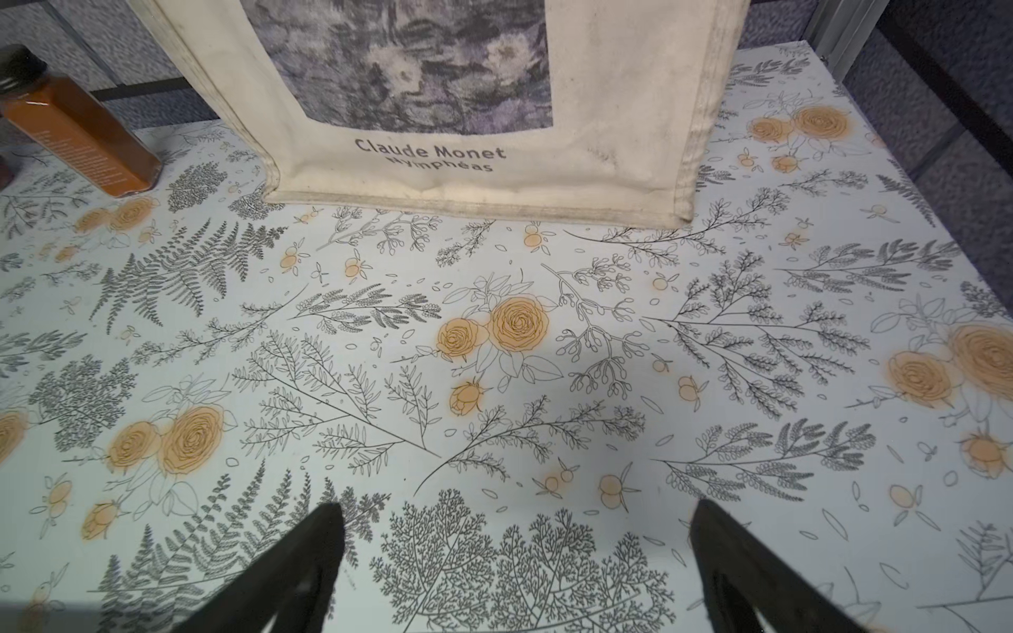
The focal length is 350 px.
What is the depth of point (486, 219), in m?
0.280
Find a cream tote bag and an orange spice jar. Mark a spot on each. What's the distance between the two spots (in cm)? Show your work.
Cream tote bag: at (494, 108), depth: about 20.8 cm
Orange spice jar: at (107, 165), depth: about 32.2 cm
Difference in the image plane: about 35.8 cm
Depth difference = 32.2 - 20.8 = 11.4 cm
Straight-line distance = sqrt(difference in the image plane^2 + depth difference^2) = sqrt(35.8^2 + 11.4^2) = 37.6 cm
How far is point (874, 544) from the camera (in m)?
0.158
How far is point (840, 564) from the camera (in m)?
0.156
